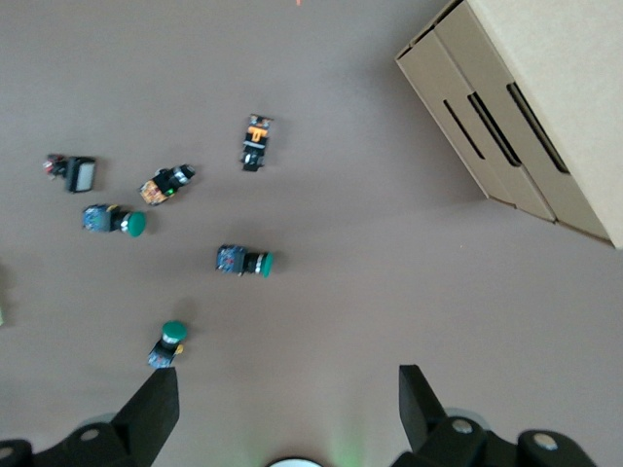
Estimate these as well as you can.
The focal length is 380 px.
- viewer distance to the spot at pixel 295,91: 515 millimetres
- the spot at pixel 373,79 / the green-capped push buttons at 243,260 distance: 312 millimetres
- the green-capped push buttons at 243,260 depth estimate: 554 millimetres
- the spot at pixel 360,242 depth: 572 millimetres
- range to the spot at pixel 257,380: 639 millimetres
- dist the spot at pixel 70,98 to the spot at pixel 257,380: 514 millimetres
